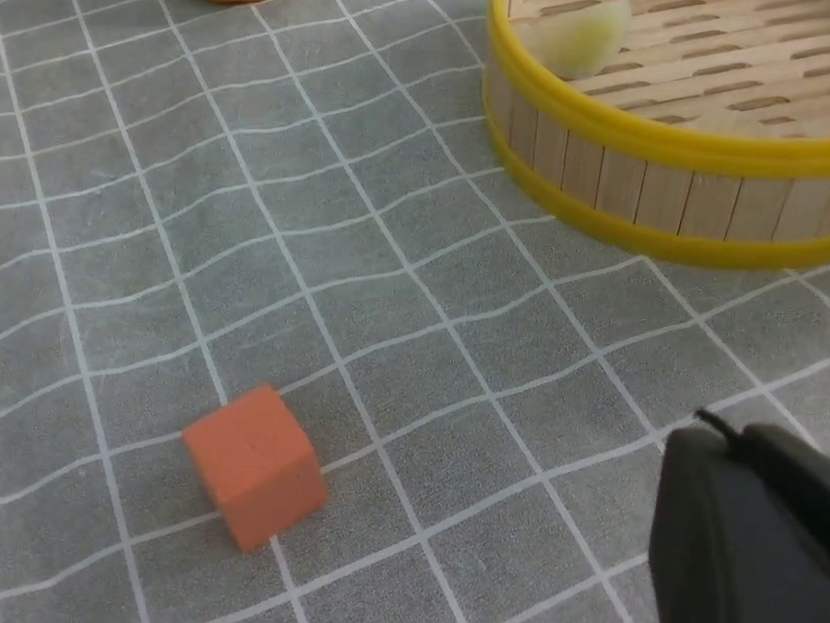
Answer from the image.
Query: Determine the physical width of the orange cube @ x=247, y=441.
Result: 0.037 m
